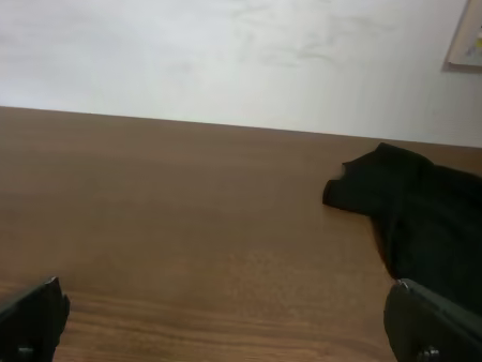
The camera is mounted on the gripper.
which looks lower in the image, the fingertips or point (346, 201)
the fingertips
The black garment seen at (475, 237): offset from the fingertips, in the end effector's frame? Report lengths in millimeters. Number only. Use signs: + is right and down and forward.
[264, 148, 233]
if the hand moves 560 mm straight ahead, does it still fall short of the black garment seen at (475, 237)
no
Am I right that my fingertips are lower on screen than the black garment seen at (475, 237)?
yes
